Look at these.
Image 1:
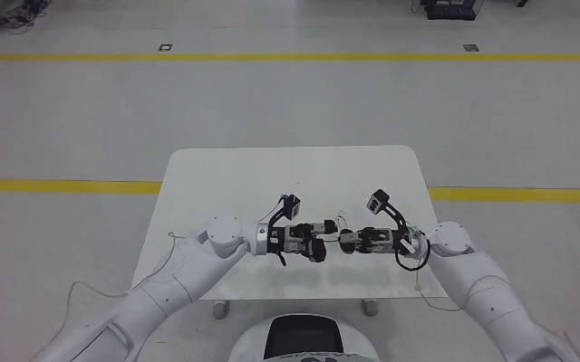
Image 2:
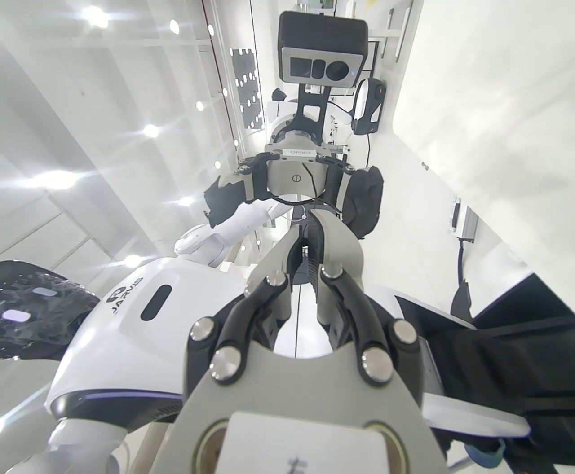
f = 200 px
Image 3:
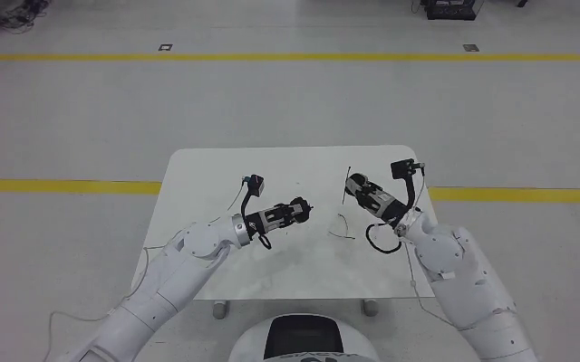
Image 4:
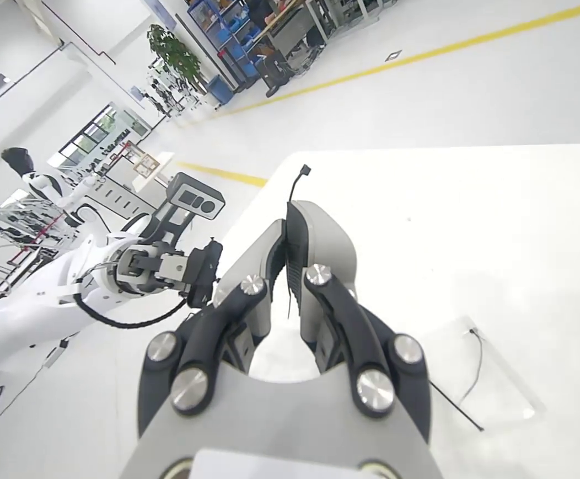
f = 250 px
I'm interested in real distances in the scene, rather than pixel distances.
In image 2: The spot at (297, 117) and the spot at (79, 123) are 533.0 cm apart.
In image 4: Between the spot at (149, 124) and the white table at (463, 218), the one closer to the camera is the white table at (463, 218).
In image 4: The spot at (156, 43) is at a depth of 419.8 cm.
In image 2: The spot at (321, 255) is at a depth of 9.8 cm.
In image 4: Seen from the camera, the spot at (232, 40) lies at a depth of 389.9 cm.
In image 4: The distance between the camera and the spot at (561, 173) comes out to 34.1 cm.
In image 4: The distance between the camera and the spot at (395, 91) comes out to 191.2 cm.
